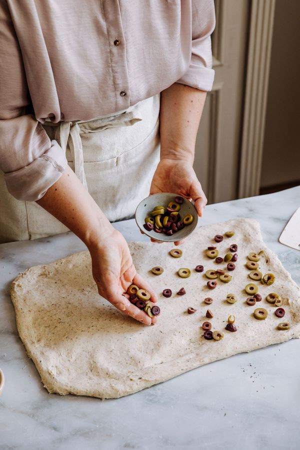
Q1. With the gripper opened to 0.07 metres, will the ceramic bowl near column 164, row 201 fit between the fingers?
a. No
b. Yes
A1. a

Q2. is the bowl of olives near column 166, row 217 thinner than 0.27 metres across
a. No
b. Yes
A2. b

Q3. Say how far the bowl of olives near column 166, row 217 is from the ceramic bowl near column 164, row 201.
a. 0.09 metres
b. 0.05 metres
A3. b

